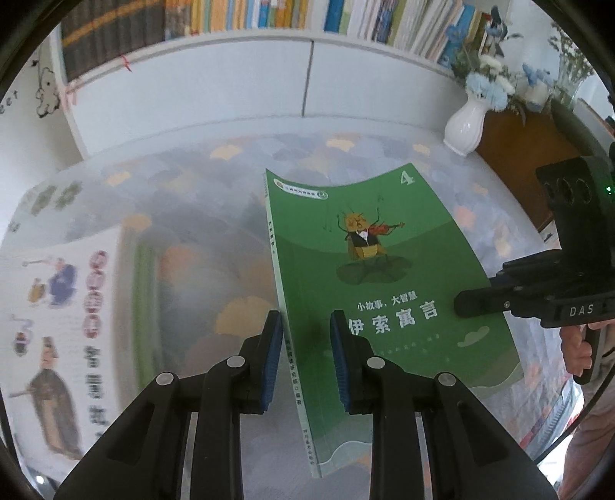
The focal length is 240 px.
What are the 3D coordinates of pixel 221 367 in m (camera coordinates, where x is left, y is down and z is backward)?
(0.029, 0.039, -0.073)

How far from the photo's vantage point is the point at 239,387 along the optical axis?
0.069 m

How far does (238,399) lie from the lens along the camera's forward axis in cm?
6.4

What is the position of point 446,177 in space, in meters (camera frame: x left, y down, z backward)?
(-0.255, -0.145, -0.357)

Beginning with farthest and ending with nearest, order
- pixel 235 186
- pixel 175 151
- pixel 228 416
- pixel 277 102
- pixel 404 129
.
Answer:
pixel 404 129 > pixel 277 102 > pixel 175 151 > pixel 235 186 > pixel 228 416

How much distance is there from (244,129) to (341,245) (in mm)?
330

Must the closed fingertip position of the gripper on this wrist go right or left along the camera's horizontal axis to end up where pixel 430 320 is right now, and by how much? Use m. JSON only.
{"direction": "right", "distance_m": 0.086}

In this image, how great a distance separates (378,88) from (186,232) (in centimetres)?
46.8

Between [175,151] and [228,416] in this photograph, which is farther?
[175,151]

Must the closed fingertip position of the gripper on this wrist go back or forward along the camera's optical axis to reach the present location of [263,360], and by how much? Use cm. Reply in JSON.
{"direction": "back", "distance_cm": 5.1}

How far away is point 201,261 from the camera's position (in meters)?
0.213

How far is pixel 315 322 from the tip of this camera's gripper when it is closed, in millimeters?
7

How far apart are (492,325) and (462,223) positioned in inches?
8.49

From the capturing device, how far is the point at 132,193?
0.260 metres

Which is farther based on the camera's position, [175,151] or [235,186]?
[175,151]

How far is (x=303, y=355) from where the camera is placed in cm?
11.9

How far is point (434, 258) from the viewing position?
16.7 centimetres

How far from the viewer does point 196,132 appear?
0.359 metres

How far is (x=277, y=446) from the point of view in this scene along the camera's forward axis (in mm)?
137

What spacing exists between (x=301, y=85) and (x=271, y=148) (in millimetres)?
170

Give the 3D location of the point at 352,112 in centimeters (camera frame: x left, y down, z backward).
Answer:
(-10.3, -31.8, -44.3)

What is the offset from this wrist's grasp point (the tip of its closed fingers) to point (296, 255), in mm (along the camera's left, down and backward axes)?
(6, -36, -24)

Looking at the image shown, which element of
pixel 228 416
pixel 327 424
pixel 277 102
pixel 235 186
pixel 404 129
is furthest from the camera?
pixel 404 129

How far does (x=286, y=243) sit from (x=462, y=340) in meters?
0.142

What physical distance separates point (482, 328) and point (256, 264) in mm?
200

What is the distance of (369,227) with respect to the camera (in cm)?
18.0
